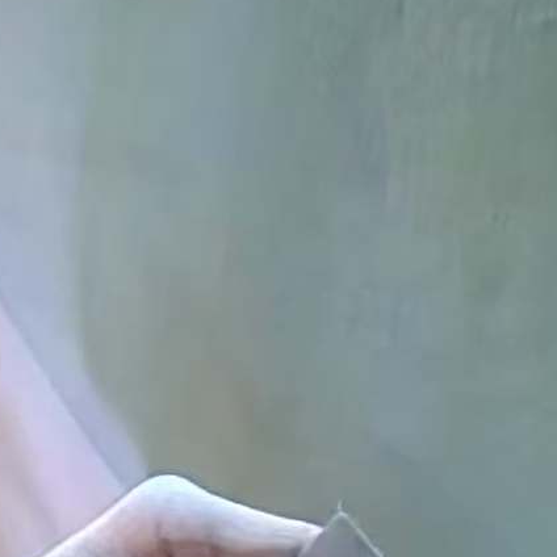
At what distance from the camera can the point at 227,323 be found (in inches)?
21.27

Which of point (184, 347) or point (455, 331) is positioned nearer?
point (455, 331)

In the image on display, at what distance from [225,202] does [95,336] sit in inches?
6.20

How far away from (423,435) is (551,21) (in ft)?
0.53

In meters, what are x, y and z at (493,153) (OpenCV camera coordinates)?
(0.055, -0.032, 0.278)

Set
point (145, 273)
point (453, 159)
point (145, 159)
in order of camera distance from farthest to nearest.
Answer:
point (145, 273) → point (145, 159) → point (453, 159)

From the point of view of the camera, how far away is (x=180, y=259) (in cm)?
53.5

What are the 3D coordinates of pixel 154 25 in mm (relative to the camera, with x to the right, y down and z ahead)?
(-51, -102, 429)

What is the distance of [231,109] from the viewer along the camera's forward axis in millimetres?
440

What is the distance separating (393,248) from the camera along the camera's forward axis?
1.088 feet

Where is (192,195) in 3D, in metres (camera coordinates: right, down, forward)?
(-0.041, -0.040, 0.500)

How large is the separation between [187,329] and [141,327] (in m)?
0.03

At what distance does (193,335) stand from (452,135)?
0.29 m

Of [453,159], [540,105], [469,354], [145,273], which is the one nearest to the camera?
[540,105]

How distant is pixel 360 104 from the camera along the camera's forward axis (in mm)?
341

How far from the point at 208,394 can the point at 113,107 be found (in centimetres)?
17.2

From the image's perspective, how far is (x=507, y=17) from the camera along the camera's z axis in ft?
0.84

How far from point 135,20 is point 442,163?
0.19 m

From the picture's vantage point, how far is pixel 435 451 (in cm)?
36.0

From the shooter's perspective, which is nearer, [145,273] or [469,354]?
[469,354]

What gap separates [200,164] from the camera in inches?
18.90

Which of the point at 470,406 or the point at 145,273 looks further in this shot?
the point at 145,273

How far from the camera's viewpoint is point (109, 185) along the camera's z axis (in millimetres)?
530
